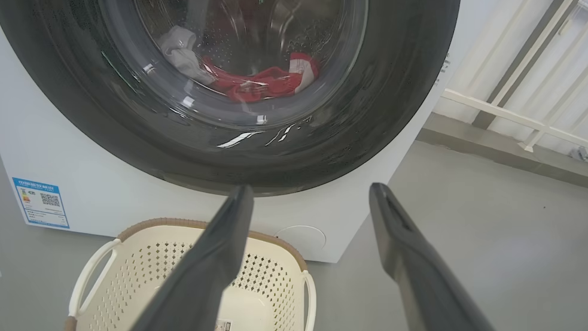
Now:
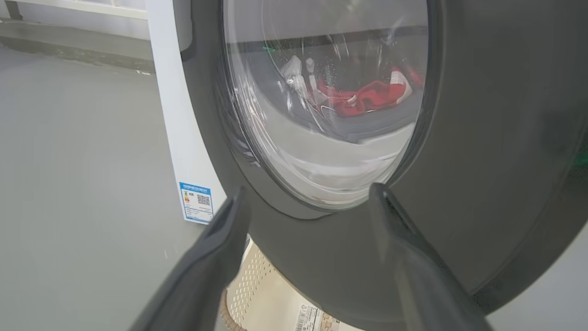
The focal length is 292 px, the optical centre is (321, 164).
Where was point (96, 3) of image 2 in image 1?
out of view
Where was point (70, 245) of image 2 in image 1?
out of view
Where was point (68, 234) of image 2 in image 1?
out of view
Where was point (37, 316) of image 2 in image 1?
out of view
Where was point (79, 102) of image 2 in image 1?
out of view
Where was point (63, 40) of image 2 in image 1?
out of view
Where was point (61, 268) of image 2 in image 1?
out of view
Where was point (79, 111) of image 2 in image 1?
out of view
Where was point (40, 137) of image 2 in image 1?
out of view
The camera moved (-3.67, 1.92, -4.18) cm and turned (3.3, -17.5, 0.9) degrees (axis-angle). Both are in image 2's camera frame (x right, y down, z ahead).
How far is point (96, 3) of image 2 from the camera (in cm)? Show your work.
Same point in image 1: out of view, so can't triangulate
Depth by eye: about 126.1 cm
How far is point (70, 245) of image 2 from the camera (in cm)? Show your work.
Same point in image 1: out of view, so can't triangulate
Depth by eye: about 60.7 cm
